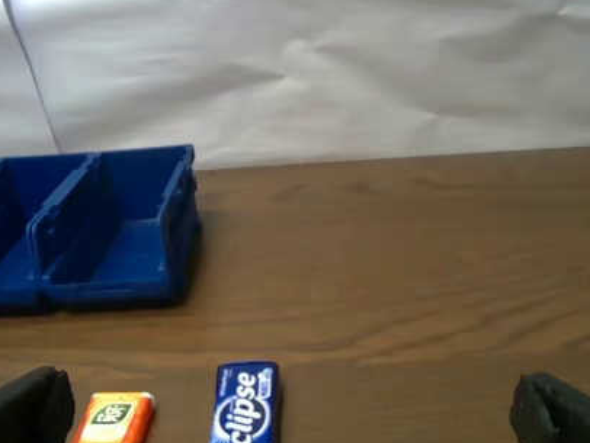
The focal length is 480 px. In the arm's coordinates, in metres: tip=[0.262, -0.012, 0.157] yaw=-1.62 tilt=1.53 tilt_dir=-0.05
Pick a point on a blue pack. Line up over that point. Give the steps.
Blue pack: at (244, 419)
Going straight down, the gripper lands: below the image
Gap right in the image ≈ -0.040 m
Gap up in the image ≈ 0.099 m
Image right, in the arm's axes = (cos(yaw), sin(yaw)) = (cos(-1.62), sin(-1.62)) = (-0.049, -0.999)
Image up, in the arm's axes = (-sin(yaw), cos(yaw)) = (0.999, -0.049)
Move = gap right × image right + gap up × image up = -0.040 × (-0.049, -0.999) + 0.099 × (0.999, -0.049) = (0.101, 0.035) m
New position = tip + move = (0.262, -0.012) + (0.101, 0.035) = (0.363, 0.023) m
Distance to move = √(0.101² + 0.035²) = 0.107 m
Lined up already (within 0.02 m)? 0.107 ≥ 0.02, so no
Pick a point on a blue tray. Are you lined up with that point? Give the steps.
Blue tray: at (38, 237)
Going straight down, the gripper lands: below the image
Gap right in the image ≈ -0.199 m
Gap up in the image ≈ 0.219 m
Image right, in the arm's axes = (cos(yaw), sin(yaw)) = (cos(-1.62), sin(-1.62)) = (-0.049, -0.999)
Image up, in the arm's axes = (-sin(yaw), cos(yaw)) = (0.999, -0.049)
Move = gap right × image right + gap up × image up = -0.199 × (-0.049, -0.999) + 0.219 × (0.999, -0.049) = (0.229, 0.188) m
New position = tip + move = (0.262, -0.012) + (0.229, 0.188) = (0.491, 0.176) m
Distance to move = √(0.229² + 0.188²) = 0.296 m
Lined up (within 0.02 m)? 0.296 ≥ 0.02, so no
